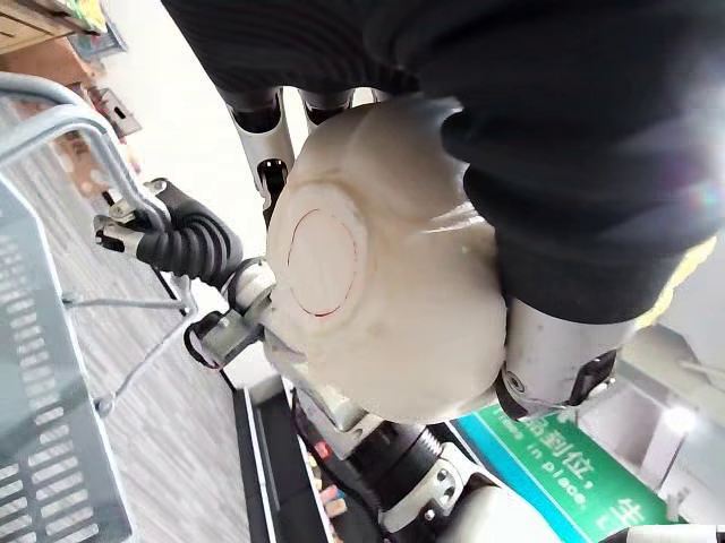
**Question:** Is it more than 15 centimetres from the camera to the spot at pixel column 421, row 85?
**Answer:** No

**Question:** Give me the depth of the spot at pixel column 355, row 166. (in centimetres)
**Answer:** It's roughly 7.8 centimetres from the lens.

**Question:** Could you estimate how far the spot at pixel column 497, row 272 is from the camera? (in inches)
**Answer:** About 3.1 inches from the camera.

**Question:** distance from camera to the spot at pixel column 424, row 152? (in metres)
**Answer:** Depth: 0.076 metres.

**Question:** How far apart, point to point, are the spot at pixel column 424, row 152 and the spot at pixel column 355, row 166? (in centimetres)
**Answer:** Straight line: 1.6 centimetres.

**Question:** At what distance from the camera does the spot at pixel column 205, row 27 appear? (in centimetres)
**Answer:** Roughly 7.0 centimetres.

